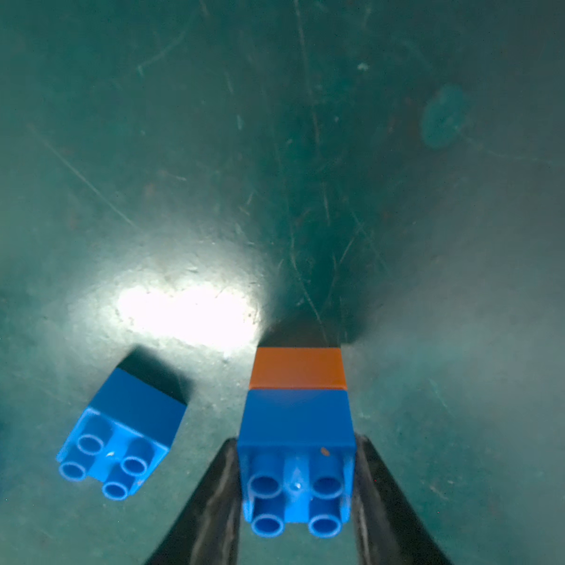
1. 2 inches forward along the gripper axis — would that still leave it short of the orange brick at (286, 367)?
no
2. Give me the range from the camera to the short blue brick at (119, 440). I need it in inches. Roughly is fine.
5
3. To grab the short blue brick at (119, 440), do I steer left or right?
left
